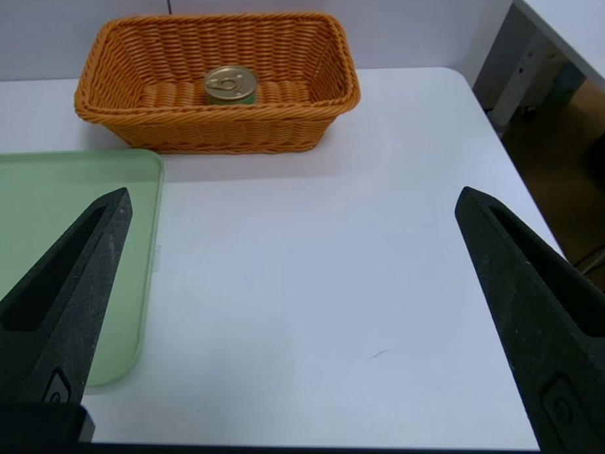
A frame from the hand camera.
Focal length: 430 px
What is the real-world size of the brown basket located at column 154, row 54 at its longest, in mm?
It measures roughly 290 mm.
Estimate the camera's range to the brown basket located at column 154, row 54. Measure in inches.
That's 21.5 in.
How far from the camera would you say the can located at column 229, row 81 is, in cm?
About 50.7 cm.
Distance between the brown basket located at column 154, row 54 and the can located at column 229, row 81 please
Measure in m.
About 0.117 m.
